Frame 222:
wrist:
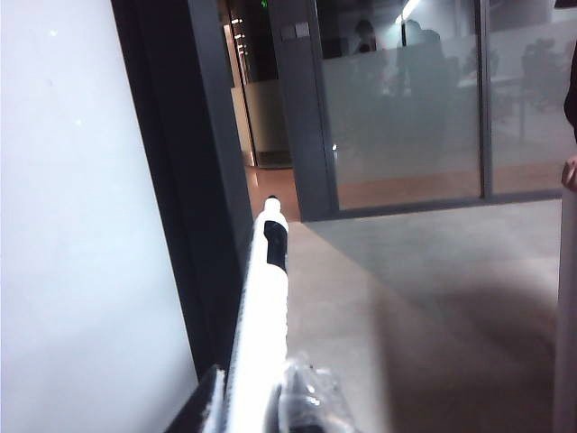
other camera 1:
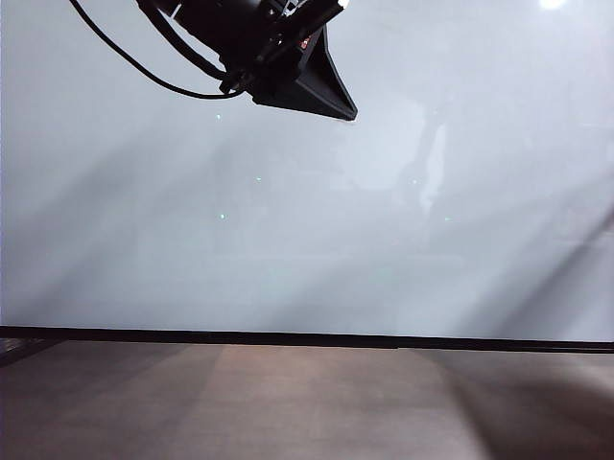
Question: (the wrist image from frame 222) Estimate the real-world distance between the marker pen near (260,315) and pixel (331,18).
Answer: That's roughly 2.75 metres.

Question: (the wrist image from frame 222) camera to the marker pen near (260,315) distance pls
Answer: Somewhere near 0.12 metres.

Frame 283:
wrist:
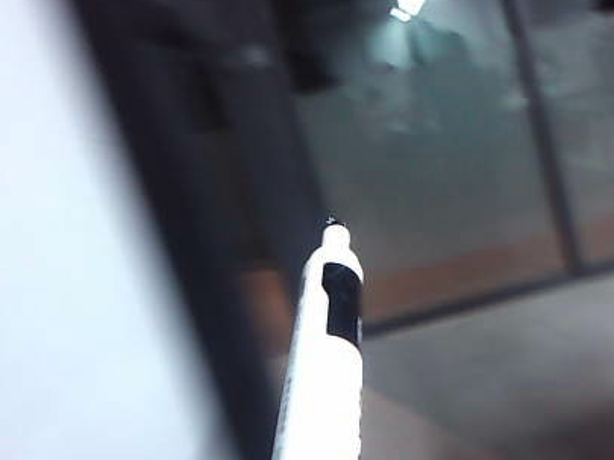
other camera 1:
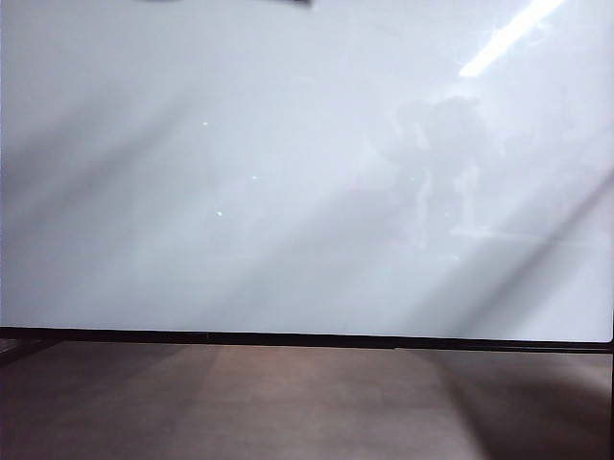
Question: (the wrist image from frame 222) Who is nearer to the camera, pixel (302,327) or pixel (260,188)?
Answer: It looks like pixel (302,327) is nearer.

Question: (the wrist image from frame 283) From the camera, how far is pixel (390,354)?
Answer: Somewhere near 2.79 metres.

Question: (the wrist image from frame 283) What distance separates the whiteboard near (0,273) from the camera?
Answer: 0.30 metres or so.

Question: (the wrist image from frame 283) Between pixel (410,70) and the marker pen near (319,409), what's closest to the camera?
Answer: It's the marker pen near (319,409).

